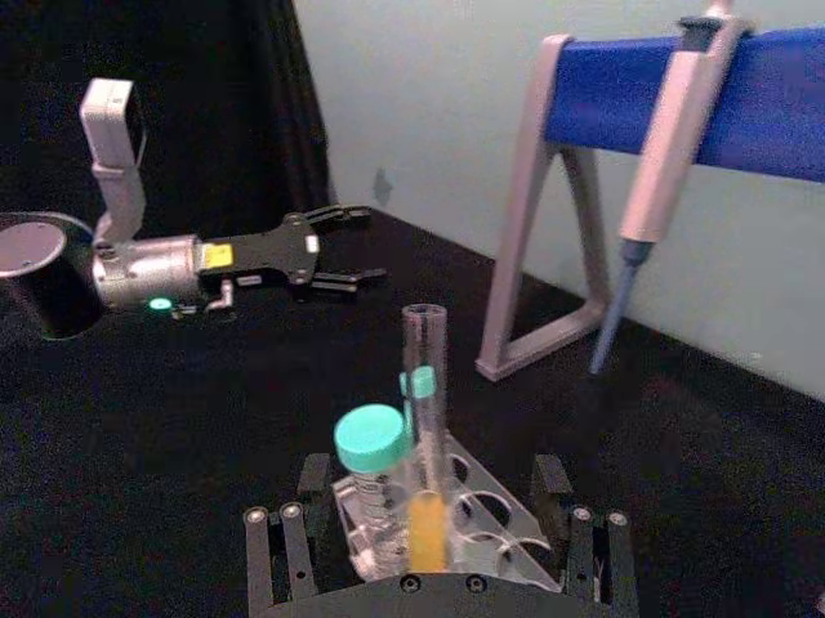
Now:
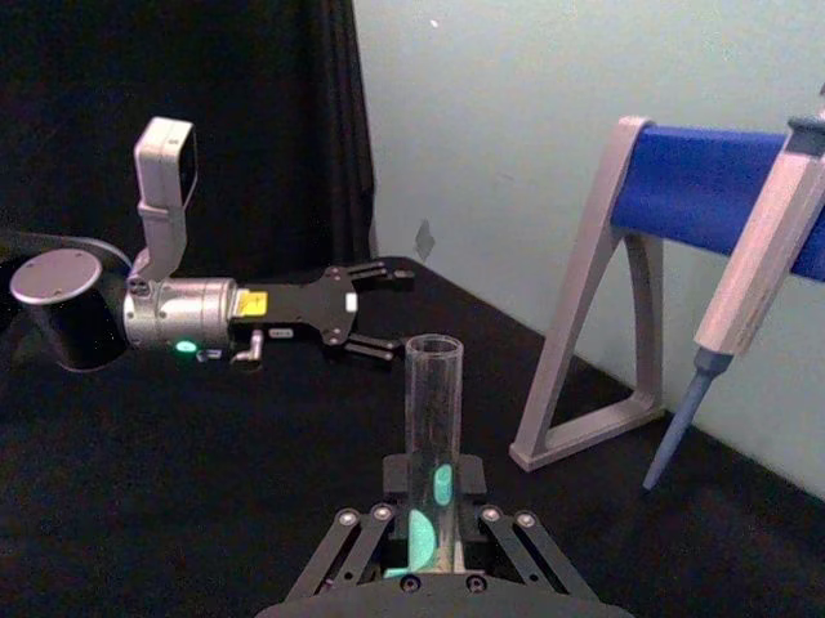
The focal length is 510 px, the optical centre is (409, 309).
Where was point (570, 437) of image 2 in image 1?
[530, 347]
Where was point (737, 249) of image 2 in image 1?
[647, 144]
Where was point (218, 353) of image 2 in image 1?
[193, 308]
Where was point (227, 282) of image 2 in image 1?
[191, 238]
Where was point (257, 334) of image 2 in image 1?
[226, 283]
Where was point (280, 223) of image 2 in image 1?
[237, 188]
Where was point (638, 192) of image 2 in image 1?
[565, 107]
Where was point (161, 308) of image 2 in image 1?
[130, 268]
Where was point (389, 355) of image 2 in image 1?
[353, 288]
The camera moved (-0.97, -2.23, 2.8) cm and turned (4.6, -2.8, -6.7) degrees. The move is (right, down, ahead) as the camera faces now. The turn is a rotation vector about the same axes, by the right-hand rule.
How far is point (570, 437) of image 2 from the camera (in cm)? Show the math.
Match in image 1: (530, 347)
Lens distortion: small
Without the rotation = (530, 347) rotated by (-4.6, 2.8, 6.7) degrees = (550, 405)
Parallax in y = 405 - 437 = -32 px
Pixels from centre = 405 - 309 = 96 px
Depth = (focal length * move down - pixels from centre * move ahead) / parallax = (510 * (-2.23) - 96 * 2.8) / (-32) = (-1137.3 - 268.8) / (-32) = -1406.1 / (-32) = 43.9 cm
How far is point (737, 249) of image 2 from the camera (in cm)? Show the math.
Match in image 1: (647, 144)
Lens distortion: small
Without the rotation = (647, 144) rotated by (-4.6, 2.8, 6.7) degrees = (688, 215)
Parallax in x = 688 - 737 = -49 px
Pixels from centre = 688 - 409 = 279 px
Depth = (focal length * move right - pixels from centre * move ahead) / parallax = (510 * (-0.97) - 279 * 2.8) / (-49) = (-494.7 - 781.2) / (-49) = -1275.9 / (-49) = 26.0 cm
